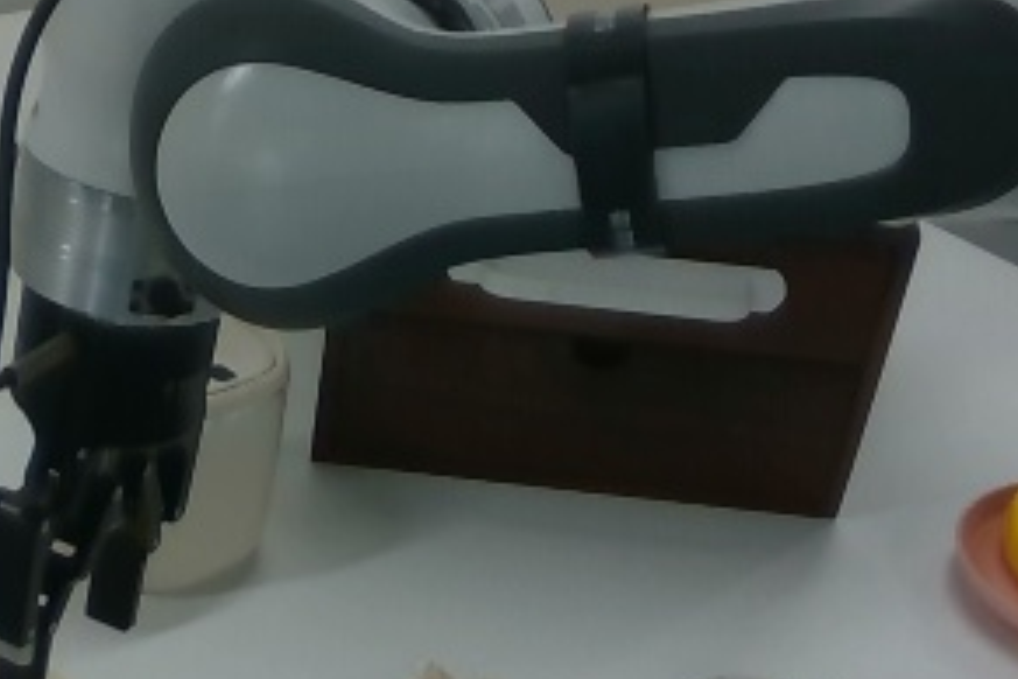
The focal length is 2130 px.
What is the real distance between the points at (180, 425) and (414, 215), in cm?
21.1
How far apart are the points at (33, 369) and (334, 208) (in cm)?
20.9
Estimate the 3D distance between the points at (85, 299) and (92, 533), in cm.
10.2
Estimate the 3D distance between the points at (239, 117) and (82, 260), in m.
0.15
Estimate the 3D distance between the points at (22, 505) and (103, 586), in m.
0.13
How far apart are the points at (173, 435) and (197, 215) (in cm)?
18.7
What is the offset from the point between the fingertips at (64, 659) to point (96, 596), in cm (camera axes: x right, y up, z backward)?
1.1, 2.5, -2.5
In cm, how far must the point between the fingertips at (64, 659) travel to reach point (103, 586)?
3.9
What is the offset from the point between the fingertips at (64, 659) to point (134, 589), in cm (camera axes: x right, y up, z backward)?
2.8, 2.8, -1.4
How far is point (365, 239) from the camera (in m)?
0.61
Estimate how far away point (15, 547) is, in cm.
77.2
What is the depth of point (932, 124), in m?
0.56
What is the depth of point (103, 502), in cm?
80.6
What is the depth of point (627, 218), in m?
0.59
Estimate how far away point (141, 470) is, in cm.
82.8
